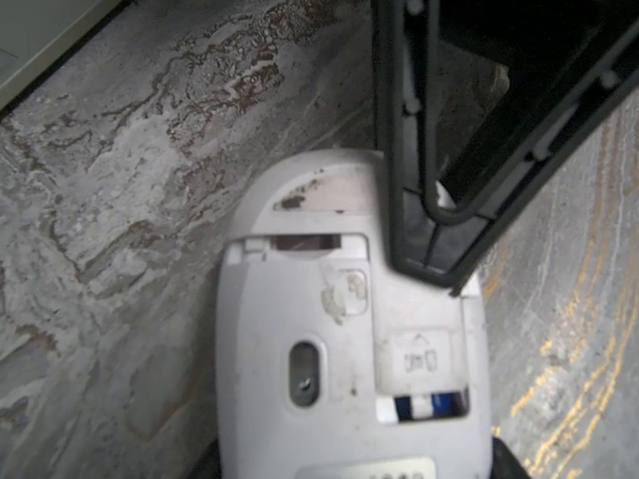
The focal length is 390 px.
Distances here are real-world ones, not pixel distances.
direct distance point (x=316, y=248)–point (x=617, y=360) - 9.1 cm
camera depth of point (x=305, y=399) - 7.7 cm
nearer of point (x=316, y=248) and point (x=259, y=56) - point (x=316, y=248)
nearest pick (point (x=149, y=105), point (x=354, y=227)) - point (x=354, y=227)
